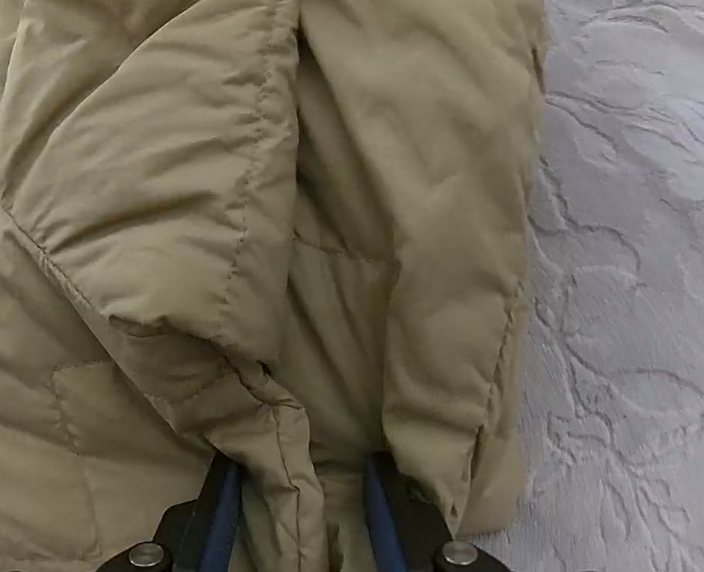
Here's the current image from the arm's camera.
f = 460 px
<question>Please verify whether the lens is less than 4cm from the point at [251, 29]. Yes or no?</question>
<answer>no</answer>
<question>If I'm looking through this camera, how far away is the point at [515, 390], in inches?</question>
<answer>Close to 4in.</answer>
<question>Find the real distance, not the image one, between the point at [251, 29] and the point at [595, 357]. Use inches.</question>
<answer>Somewhere around 5in.</answer>
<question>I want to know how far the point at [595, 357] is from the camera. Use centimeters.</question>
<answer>The point at [595, 357] sits about 13cm away.</answer>
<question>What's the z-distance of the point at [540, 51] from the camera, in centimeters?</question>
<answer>10cm.</answer>
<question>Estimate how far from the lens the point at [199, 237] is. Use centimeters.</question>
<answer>I'd estimate 8cm.</answer>
